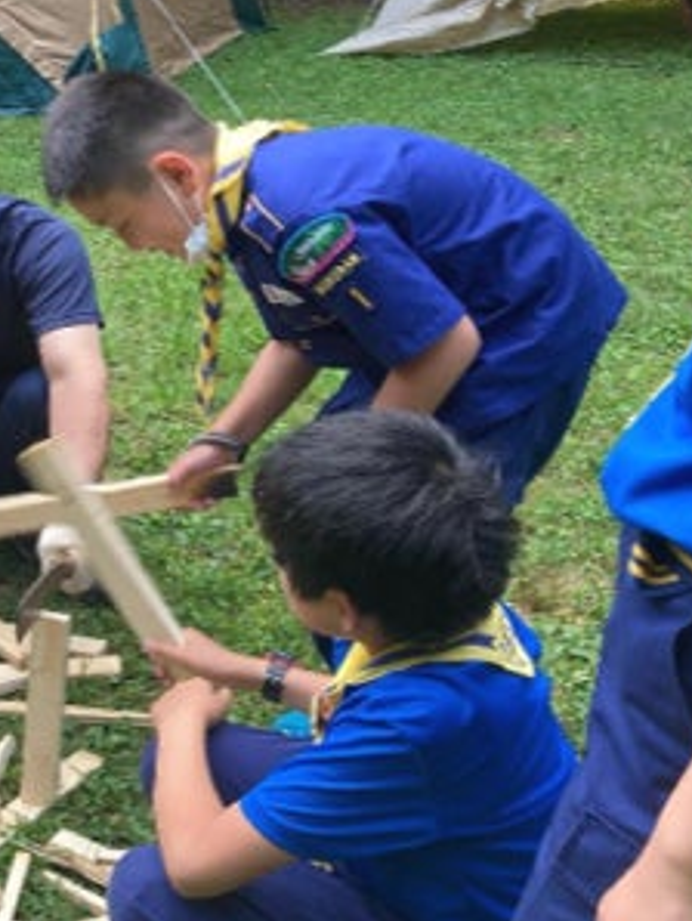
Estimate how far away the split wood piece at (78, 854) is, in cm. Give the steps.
Opposite edges: (44, 842), (113, 874)
Actual span ≈ 16.3 cm
Span in pixels = √((113 − 44)² + (874 − 842)²) = 76 px
Focal length ≈ 1550 px
Depth = focal length × actual span ÷ span in pixels = 1550 × 16.3 ÷ 76 = 332.4 cm
